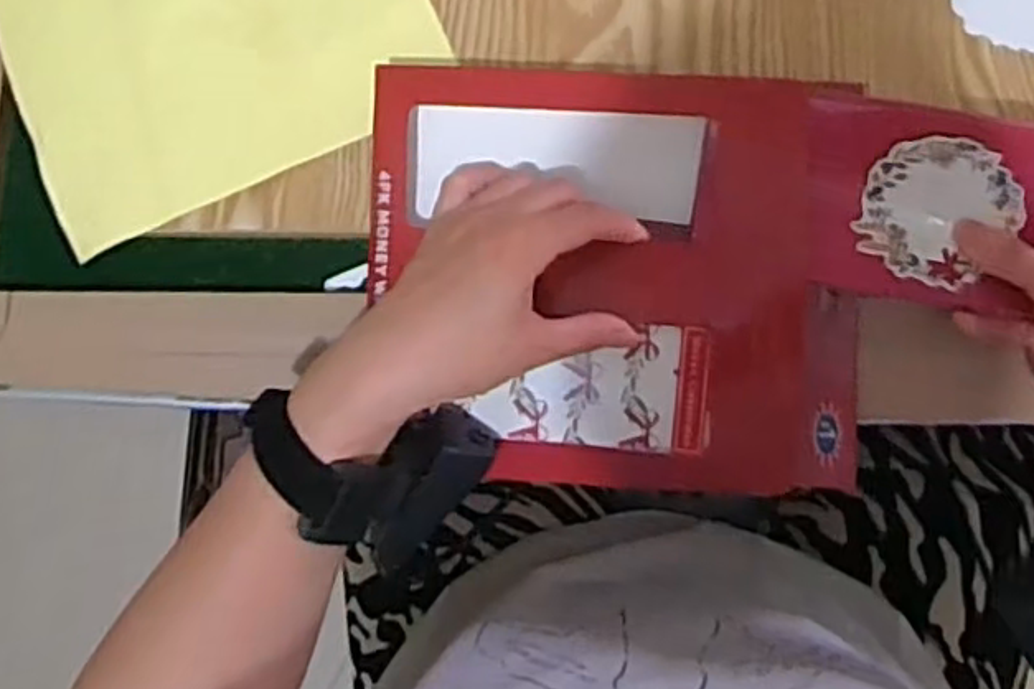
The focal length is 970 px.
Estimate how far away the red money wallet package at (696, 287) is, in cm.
44.1
